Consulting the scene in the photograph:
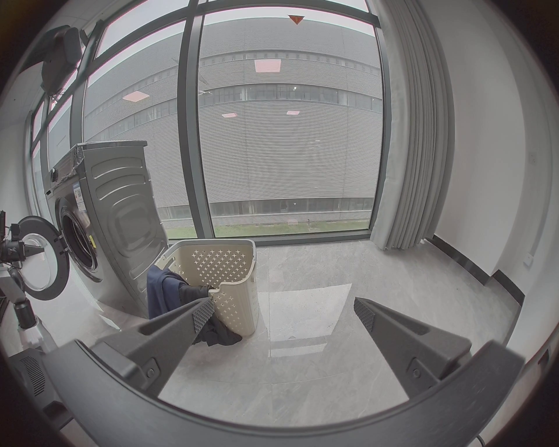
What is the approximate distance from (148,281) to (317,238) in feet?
3.689

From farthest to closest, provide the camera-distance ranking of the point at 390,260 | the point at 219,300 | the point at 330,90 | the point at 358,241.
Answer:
the point at 358,241, the point at 390,260, the point at 330,90, the point at 219,300

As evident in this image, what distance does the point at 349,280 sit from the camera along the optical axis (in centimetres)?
82.6

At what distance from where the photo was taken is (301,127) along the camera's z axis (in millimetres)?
912

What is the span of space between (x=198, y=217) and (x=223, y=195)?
0.780 ft

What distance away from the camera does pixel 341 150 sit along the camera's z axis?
999mm

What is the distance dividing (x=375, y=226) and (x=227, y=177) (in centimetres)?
119.5

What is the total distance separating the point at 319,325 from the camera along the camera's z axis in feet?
1.922

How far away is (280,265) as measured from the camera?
98.4 cm

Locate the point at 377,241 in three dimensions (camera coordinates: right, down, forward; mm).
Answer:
(783, 154, 1083)

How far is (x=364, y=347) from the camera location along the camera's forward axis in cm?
45.5

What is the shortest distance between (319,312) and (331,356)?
0.219 meters

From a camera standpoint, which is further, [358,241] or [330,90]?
[358,241]

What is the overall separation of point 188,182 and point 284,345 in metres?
1.048

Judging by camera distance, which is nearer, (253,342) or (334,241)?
(253,342)

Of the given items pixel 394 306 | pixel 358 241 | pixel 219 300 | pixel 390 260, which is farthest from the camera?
pixel 358 241

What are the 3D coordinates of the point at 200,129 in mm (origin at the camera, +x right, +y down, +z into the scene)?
(-543, -635, 857)

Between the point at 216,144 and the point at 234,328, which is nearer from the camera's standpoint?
the point at 234,328

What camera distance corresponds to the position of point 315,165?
1.041 m

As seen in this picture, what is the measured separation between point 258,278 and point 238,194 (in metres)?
0.617

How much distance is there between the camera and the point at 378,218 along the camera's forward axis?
1.053 metres

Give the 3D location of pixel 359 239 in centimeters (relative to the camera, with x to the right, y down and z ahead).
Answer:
(70.2, 15.2, 124.6)

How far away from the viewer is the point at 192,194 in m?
0.918
